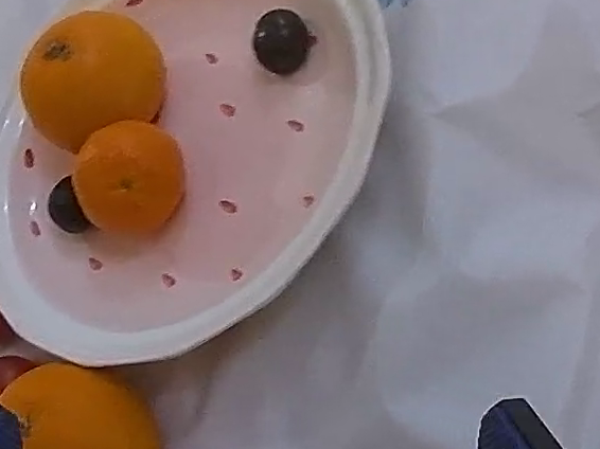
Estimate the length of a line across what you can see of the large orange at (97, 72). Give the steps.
Real span ≈ 6.1 cm
Endpoints: (23, 103), (158, 48)
Span in the image = √((158 − 23)² + (103 − 48)²) = 146 px
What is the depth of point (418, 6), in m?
0.227
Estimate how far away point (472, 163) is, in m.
0.197
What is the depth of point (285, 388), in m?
0.211
